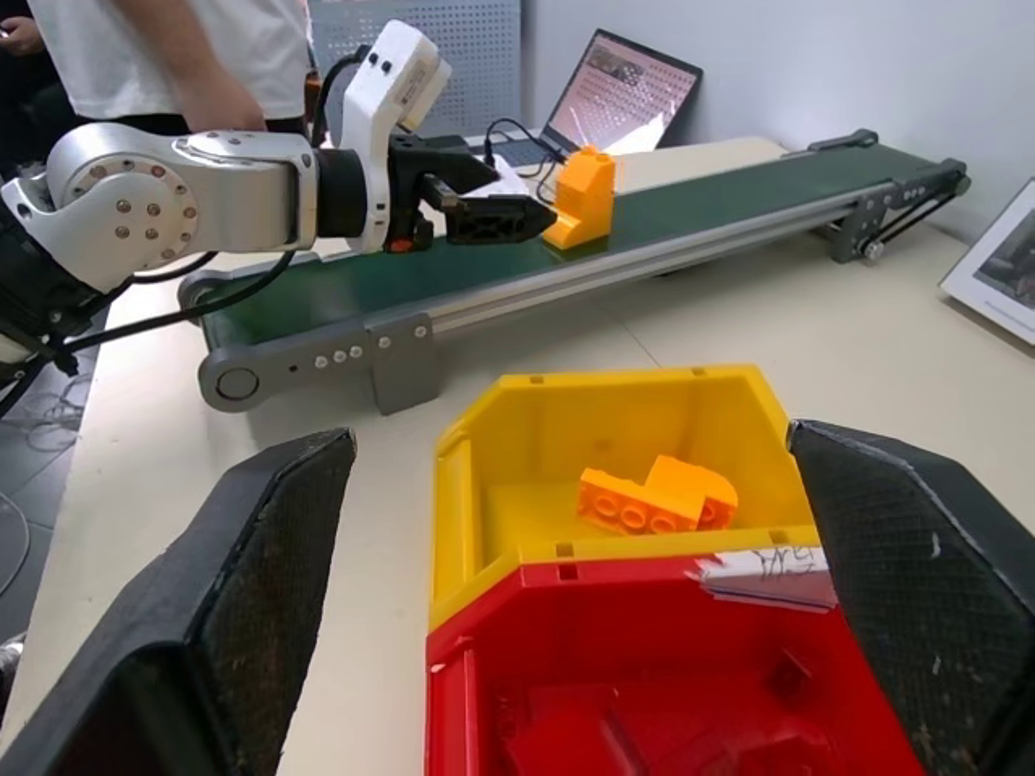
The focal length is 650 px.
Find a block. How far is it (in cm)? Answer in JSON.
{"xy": [584, 206], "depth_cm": 45.8}
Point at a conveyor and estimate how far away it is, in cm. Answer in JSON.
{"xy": [350, 316], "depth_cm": 38.9}
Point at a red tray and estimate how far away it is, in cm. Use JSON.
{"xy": [602, 666], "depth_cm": 27.6}
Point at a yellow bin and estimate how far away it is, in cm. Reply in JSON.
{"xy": [515, 456], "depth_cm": 37.3}
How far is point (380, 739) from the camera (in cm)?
26.8
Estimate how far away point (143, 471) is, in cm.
39.6
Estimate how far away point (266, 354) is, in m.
0.352
